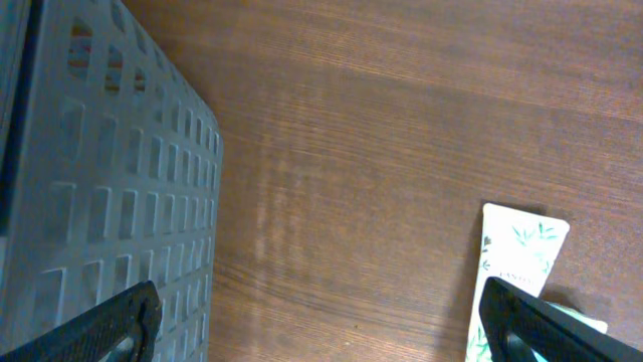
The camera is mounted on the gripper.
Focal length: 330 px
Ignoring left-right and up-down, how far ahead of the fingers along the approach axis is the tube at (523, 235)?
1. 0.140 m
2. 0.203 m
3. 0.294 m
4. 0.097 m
2
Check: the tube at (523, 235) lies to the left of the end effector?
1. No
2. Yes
1
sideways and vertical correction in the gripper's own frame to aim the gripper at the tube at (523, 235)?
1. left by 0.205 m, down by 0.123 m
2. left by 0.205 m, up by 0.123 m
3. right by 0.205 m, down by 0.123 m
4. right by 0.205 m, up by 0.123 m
3
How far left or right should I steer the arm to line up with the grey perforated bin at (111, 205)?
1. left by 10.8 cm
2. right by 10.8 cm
1
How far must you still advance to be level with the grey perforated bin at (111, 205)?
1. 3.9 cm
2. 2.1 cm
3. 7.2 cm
3
